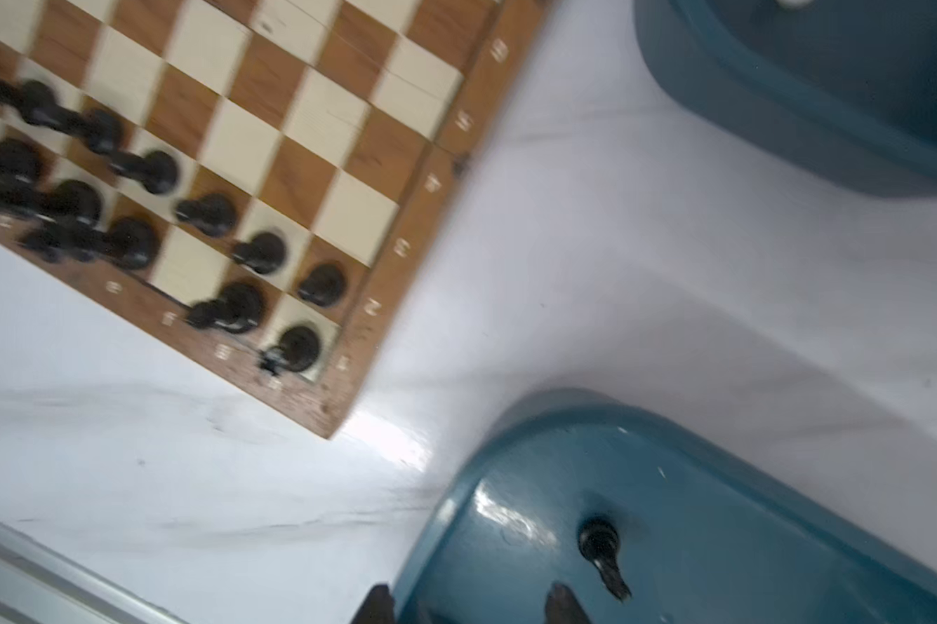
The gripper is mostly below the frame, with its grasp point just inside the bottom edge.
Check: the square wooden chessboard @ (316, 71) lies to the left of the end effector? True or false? True.
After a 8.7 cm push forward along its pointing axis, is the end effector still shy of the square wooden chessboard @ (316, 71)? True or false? True.
